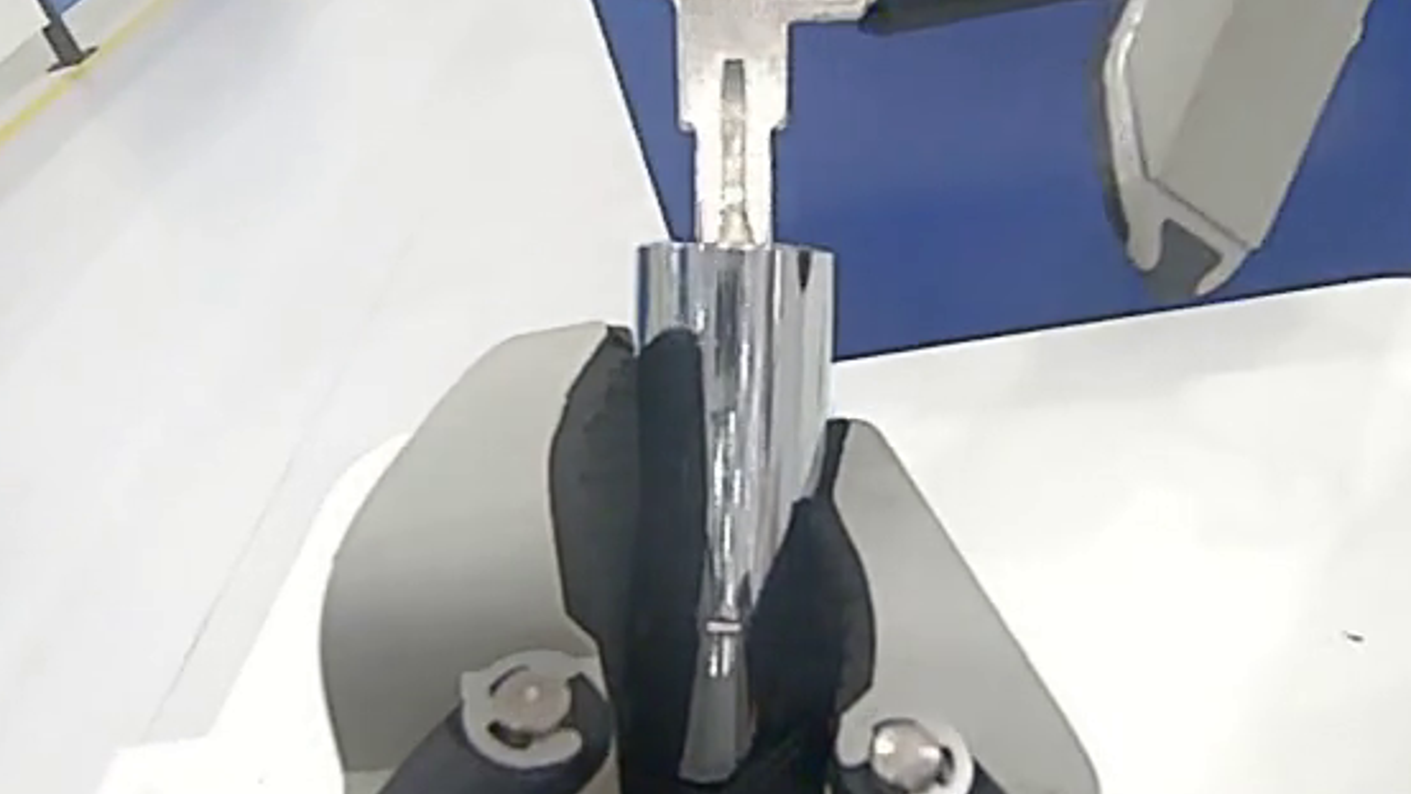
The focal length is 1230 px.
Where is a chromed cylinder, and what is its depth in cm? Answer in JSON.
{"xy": [756, 310], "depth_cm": 11.1}
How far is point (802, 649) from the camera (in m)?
0.109
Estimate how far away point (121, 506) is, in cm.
185.0
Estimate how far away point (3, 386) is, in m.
2.293
